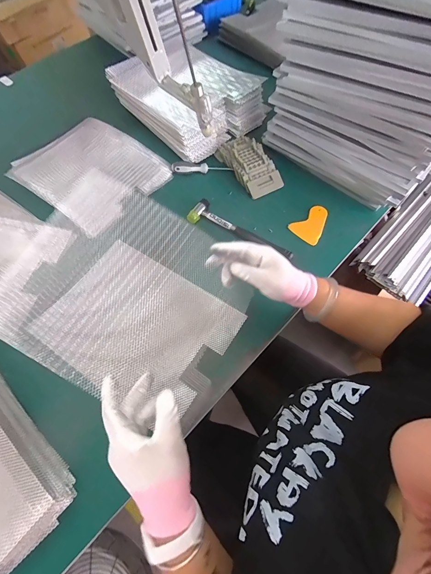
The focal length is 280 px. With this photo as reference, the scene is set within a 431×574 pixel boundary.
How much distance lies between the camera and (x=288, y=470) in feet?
0.98

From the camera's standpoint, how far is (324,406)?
338 millimetres

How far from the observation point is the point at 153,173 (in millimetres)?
684

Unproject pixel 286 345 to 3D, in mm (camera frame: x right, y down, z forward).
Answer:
(176, 145, 706)

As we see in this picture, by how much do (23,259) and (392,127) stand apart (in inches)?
29.78

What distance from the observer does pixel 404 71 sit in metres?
0.41

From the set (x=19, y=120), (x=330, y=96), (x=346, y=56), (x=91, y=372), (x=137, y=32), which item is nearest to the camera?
(x=137, y=32)

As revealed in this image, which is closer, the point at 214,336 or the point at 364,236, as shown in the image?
the point at 214,336

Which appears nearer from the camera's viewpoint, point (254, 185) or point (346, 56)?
point (346, 56)

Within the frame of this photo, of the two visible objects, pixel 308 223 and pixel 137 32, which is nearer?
pixel 137 32

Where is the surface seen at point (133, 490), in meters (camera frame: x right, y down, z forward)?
(-0.087, 0.213, 0.299)

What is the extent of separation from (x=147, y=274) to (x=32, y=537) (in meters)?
0.38

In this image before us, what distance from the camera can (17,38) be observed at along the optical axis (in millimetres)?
1766

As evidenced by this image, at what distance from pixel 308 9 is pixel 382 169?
304mm

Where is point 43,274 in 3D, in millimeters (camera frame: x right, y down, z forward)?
(-364, -28, 601)

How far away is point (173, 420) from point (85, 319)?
0.582 ft

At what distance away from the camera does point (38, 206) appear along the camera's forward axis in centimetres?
65.2

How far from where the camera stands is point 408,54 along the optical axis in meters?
0.39

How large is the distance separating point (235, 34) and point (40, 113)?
2.298 feet

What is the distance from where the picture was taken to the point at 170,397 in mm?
310

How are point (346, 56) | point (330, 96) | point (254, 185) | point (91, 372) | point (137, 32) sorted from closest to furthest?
point (137, 32), point (91, 372), point (346, 56), point (330, 96), point (254, 185)

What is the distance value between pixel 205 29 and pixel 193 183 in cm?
68.5

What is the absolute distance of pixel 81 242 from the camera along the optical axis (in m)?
0.62
